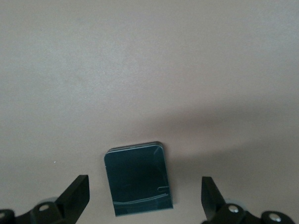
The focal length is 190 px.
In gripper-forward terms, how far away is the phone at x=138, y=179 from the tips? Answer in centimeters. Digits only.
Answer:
6.2
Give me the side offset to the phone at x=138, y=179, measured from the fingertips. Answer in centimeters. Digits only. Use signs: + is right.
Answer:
-1.4
